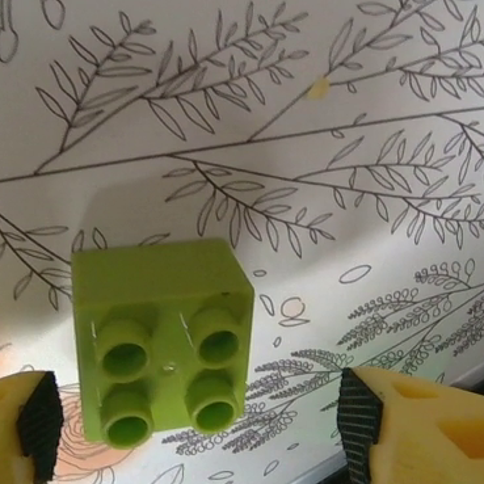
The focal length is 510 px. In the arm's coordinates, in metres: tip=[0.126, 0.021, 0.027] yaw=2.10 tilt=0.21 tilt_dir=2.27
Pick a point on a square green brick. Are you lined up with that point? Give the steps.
Square green brick: pixel (163, 342)
Spot straight below the gripper: (201, 392)
Offset right in the picture: about -0.006 m
Offset up in the picture: about 0.011 m
Picture right, in the arm's axes = (cos(yaw), sin(yaw)) = (cos(2.10), sin(2.10)) = (-0.505, 0.863)
Picture up, in the arm's axes = (-sin(yaw), cos(yaw)) = (-0.863, -0.505)
Move = offset right * picture right + offset up * picture up = -0.006 * (-0.505, 0.863) + 0.011 * (-0.863, -0.505) = (-0.006, -0.011) m
Target = tip + move = (0.126, 0.021) + (-0.006, -0.011) = (0.120, 0.010) m
Distance to move = sqrt((-0.006)^2 + (-0.011)^2) = 0.013 m
Lined up (within 0.02 m)? 0.013 < 0.02, so yes
